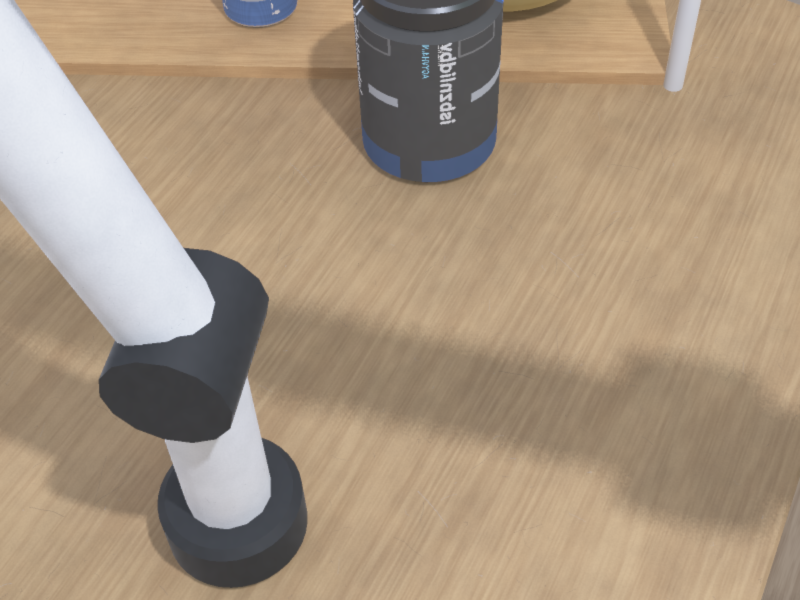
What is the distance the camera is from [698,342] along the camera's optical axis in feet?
2.026

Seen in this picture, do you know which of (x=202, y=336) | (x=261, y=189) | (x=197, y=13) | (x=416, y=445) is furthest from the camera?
(x=197, y=13)

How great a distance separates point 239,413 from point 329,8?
433mm

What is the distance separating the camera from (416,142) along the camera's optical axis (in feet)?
2.201

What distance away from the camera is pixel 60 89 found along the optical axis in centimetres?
34.7

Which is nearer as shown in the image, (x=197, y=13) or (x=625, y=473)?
(x=625, y=473)

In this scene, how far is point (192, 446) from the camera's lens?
0.460 meters

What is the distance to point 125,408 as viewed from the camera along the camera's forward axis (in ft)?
1.407

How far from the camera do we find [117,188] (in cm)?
37.1

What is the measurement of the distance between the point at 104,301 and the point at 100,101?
16.06 inches

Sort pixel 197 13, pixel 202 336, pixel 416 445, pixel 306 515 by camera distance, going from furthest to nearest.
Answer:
pixel 197 13
pixel 416 445
pixel 306 515
pixel 202 336

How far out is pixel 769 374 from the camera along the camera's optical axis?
60.2 centimetres

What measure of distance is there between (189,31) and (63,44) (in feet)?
0.291

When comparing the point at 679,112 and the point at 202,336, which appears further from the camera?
the point at 679,112

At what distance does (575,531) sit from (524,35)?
1.242 ft

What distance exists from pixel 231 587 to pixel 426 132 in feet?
0.945

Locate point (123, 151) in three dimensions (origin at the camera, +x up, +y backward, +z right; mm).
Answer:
(97, -730, -181)

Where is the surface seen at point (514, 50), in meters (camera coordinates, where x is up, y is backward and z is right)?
(0.172, -0.770, 0.079)

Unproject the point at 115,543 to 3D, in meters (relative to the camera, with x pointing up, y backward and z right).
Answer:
(-0.120, -0.549, -0.140)

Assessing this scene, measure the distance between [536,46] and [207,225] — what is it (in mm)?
263

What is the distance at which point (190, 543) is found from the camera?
510mm

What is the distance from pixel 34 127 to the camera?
341mm
